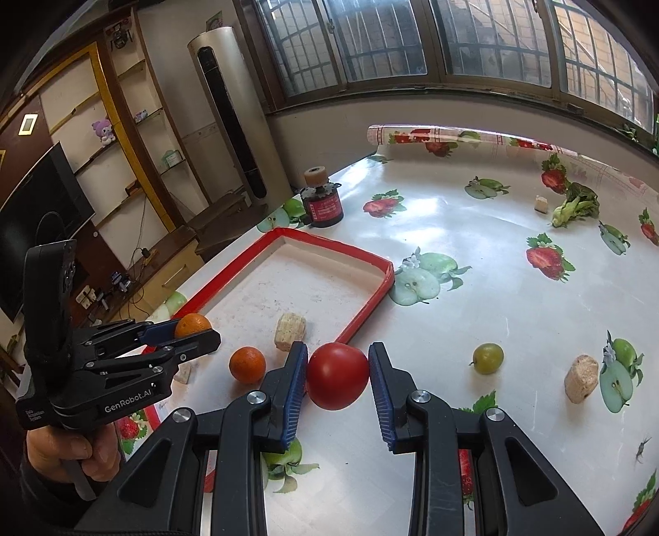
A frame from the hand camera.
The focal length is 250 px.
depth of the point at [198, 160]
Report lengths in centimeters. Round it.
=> Looks like 170 cm.
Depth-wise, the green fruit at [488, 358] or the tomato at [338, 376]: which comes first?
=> It looks like the tomato is nearer.
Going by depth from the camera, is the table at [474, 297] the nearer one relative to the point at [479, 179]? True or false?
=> true
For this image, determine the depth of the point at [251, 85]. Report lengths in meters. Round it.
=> Estimated at 1.38 m.
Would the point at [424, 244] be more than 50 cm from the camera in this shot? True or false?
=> false
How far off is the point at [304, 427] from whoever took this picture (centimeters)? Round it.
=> The camera is 19 cm from the point at [304, 427].
